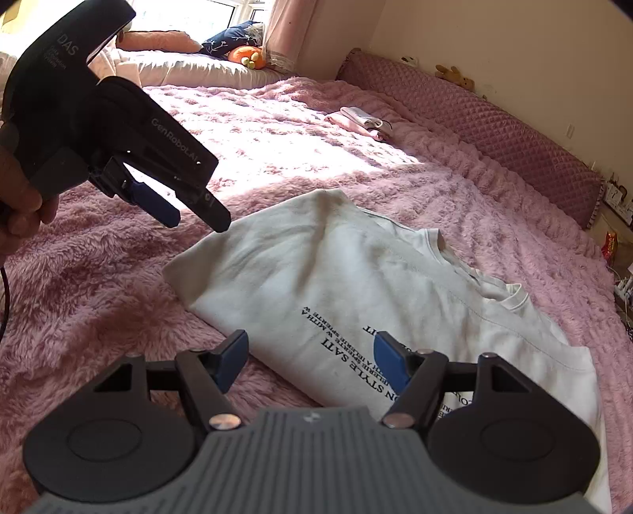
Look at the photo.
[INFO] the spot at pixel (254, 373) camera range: 18.0 cm
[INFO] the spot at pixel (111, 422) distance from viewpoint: 4.8 cm
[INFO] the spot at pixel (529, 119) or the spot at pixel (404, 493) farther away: The spot at pixel (529, 119)
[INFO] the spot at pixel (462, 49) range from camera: 154.9 cm
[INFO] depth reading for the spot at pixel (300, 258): 28.0 cm
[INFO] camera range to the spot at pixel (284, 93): 126.2 cm
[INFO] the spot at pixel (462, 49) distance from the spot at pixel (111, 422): 252.0 cm
